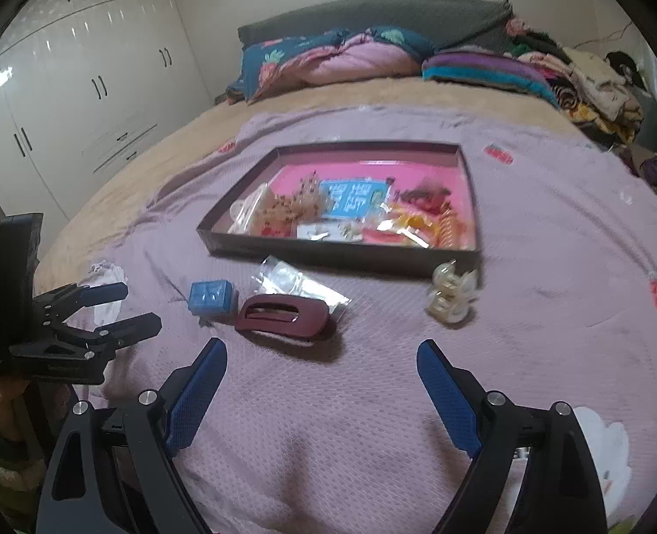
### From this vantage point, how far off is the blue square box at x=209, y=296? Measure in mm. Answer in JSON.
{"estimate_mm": 231}

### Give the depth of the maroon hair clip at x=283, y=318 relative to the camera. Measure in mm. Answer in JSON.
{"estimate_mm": 194}

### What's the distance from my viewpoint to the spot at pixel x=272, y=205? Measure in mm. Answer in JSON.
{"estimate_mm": 308}

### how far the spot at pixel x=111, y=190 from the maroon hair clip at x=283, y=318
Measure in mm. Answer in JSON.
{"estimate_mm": 1072}

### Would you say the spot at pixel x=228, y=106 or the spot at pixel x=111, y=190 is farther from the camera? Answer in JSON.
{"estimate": "spot at pixel x=228, y=106"}

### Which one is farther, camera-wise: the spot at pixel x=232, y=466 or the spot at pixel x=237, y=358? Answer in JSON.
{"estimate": "spot at pixel x=237, y=358"}

